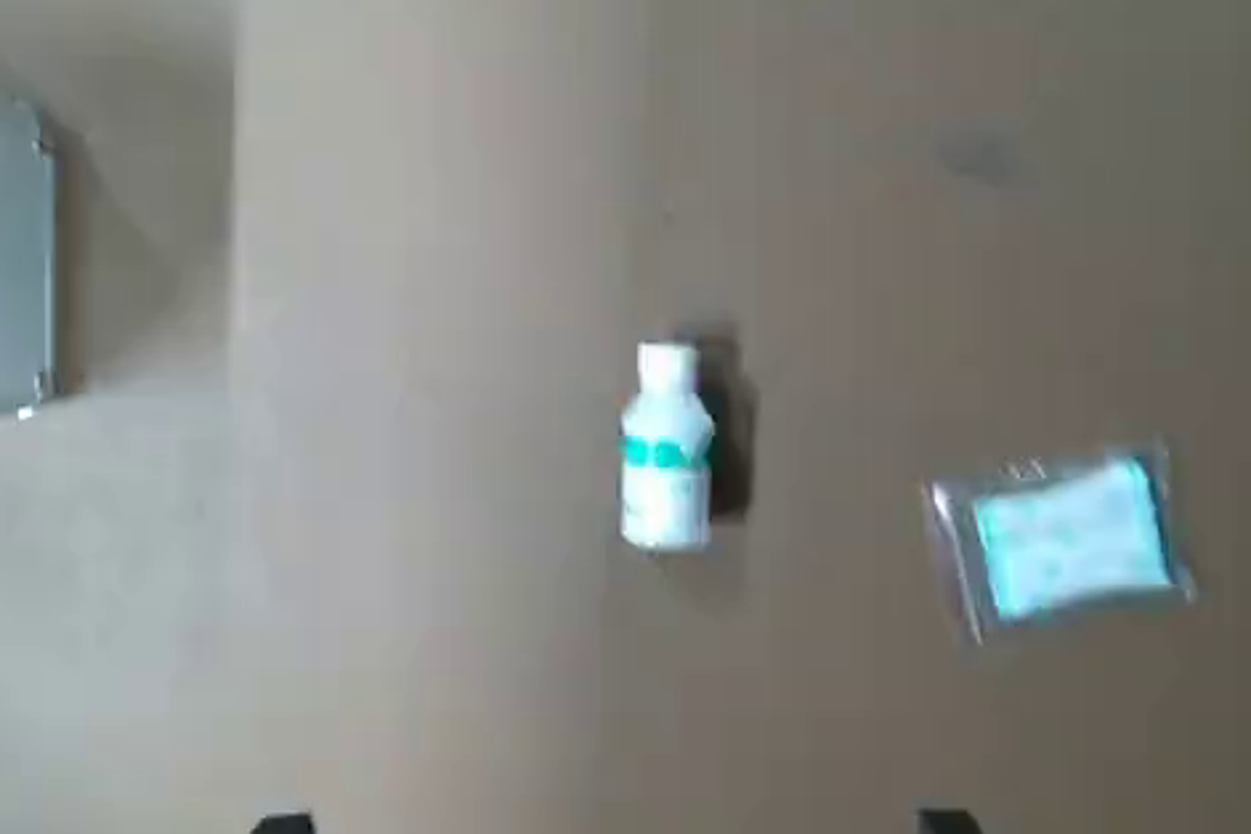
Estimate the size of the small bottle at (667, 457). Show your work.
Real size ≈ 10.2 cm
Endpoints: (667, 343), (667, 551)
Size in the image = 551 - 343 = 208 px
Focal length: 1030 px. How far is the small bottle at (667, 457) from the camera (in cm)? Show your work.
Depth = focal length * real size / size in the image = 1030 * 10.2 / 208 = 50.5 cm
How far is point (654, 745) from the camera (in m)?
0.573
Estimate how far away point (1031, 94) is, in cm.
50.1
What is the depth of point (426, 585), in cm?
56.4
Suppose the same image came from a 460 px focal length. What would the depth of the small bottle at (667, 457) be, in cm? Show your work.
Depth = focal length * real size / size in the image = 460 * 10.2 / 208 = 22.6 cm
